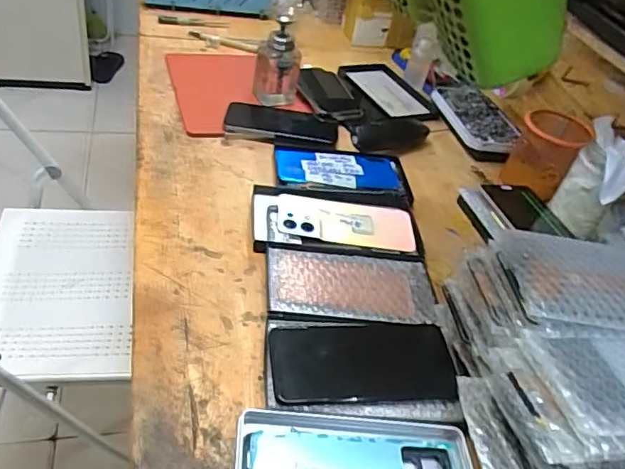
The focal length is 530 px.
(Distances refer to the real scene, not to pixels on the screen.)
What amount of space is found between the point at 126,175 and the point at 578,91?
4.704 ft

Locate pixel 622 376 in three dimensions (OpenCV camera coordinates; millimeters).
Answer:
(210, 97, 379)

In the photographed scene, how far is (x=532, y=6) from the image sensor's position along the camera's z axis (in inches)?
12.54

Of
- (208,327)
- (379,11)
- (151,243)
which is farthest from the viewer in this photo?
(379,11)

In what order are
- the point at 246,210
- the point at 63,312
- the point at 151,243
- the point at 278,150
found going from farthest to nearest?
the point at 63,312
the point at 278,150
the point at 246,210
the point at 151,243

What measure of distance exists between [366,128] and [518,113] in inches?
10.35

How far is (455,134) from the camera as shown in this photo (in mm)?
820

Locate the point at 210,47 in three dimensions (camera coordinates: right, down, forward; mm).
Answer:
(-178, -323, 920)

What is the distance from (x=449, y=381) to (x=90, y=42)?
2.219m

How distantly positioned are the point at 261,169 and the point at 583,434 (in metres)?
0.471

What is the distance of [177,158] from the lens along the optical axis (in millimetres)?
668

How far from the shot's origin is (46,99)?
200.3cm

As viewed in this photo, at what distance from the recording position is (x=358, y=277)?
1.804ft

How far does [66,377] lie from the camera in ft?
2.365

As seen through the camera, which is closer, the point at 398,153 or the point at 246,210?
the point at 246,210

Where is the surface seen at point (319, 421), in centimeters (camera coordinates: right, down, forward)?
(0.4, 14.9, 42.4)

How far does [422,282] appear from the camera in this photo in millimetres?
571

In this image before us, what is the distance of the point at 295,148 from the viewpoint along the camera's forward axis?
2.351ft

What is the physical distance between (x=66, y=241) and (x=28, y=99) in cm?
138.0

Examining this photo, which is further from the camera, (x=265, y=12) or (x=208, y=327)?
(x=265, y=12)

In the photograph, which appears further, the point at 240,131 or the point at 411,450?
the point at 240,131

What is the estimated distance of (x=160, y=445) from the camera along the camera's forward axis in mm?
391

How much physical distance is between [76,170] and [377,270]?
4.832 feet
